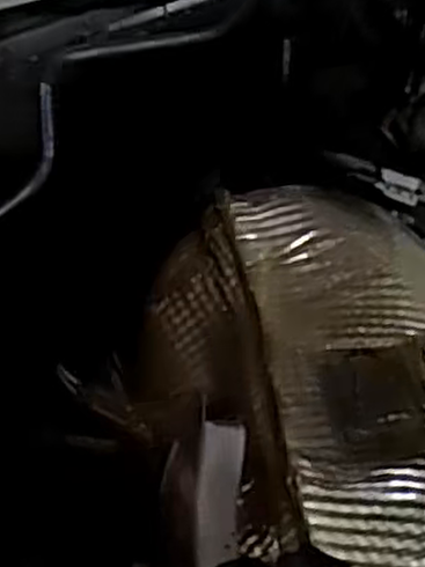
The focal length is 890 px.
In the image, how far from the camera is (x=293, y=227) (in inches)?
15.91

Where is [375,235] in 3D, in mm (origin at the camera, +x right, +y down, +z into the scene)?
(73, -21, 397)

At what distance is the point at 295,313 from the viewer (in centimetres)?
37.0

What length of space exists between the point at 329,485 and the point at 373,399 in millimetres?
45

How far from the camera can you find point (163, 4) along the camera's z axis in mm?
510

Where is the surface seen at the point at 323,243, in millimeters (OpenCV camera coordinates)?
(50, -17, 397)

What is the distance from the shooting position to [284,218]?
0.41m

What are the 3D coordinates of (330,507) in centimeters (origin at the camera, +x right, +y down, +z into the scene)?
(4.0, 7.6, 29.5)

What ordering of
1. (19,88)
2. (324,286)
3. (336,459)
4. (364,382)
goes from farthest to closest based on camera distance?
(19,88) > (324,286) > (364,382) > (336,459)

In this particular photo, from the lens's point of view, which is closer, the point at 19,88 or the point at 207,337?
the point at 207,337

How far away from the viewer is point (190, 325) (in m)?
0.40

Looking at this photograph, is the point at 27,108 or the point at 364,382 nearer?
the point at 364,382

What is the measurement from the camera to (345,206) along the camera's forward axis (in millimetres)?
411

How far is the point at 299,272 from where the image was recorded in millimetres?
389

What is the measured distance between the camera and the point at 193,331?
40.2cm

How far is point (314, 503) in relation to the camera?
0.29m

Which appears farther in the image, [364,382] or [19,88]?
[19,88]

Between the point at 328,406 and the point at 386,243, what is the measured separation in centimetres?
9.6

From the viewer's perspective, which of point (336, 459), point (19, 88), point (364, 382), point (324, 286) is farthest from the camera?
point (19, 88)

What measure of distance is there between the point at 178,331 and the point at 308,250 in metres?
0.07

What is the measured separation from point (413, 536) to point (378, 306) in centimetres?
11.6

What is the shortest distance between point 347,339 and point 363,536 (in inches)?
3.79

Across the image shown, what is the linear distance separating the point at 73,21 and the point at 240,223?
0.563 ft
